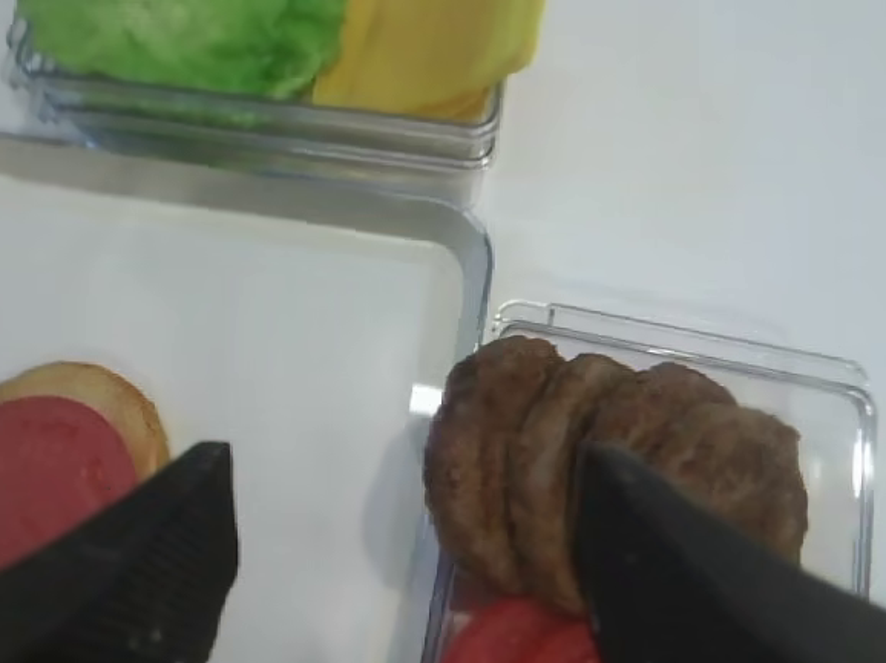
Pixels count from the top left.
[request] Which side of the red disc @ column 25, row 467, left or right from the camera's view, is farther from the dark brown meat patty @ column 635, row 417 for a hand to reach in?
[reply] Left
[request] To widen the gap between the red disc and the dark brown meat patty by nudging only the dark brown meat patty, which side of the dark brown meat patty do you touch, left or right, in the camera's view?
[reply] Left
